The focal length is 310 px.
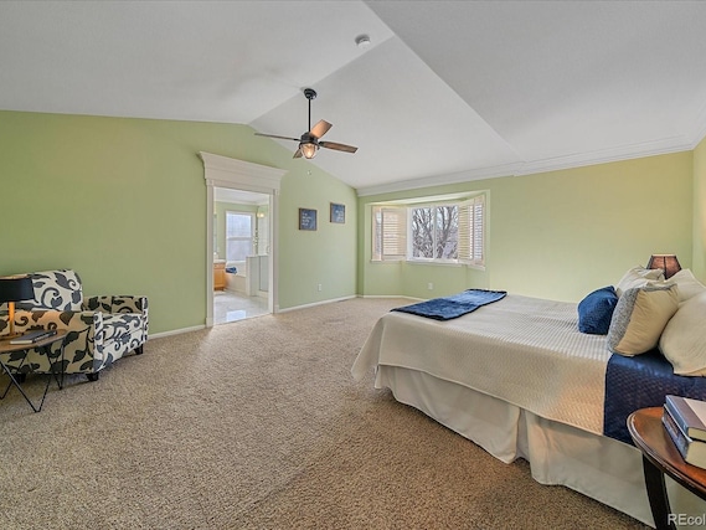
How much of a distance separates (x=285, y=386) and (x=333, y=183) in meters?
4.54

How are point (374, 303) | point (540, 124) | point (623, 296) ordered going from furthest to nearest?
point (374, 303) > point (540, 124) > point (623, 296)

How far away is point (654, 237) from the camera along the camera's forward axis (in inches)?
144

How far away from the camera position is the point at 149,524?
1345 millimetres

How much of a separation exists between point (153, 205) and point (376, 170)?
141 inches

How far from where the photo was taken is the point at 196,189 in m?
4.33

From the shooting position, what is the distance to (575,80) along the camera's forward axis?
245cm

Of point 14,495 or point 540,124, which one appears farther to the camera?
point 540,124

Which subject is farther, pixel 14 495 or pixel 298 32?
pixel 298 32

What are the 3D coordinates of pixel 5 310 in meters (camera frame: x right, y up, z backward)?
(-2.81, -0.37, -2.51)

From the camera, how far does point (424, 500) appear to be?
147cm

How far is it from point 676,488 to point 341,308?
4771 mm

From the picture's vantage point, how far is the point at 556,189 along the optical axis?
14.1 ft

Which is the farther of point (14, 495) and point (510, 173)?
point (510, 173)

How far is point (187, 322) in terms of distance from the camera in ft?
14.1

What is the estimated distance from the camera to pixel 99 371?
9.50 feet

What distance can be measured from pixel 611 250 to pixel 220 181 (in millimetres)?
5286

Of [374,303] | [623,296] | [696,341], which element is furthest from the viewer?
[374,303]

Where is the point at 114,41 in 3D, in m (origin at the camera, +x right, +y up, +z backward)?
(-1.78, 1.67, -2.32)

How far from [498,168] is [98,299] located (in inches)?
216

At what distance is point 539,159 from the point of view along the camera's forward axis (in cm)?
429

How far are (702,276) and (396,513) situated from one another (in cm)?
372

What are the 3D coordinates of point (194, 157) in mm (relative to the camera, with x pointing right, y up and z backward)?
(-2188, 1489, -4295)
